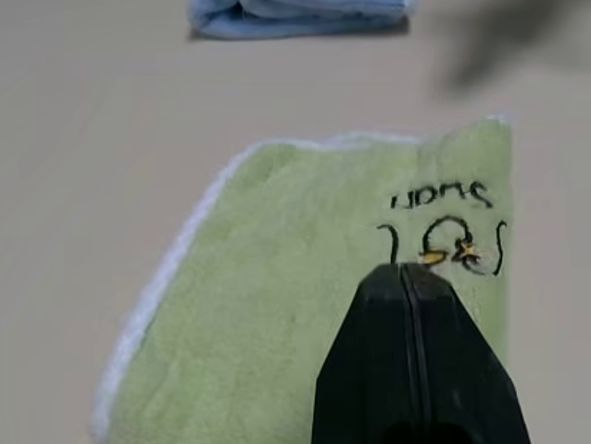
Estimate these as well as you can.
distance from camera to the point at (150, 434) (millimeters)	207
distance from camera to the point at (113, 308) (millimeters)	265
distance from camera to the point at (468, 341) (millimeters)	84
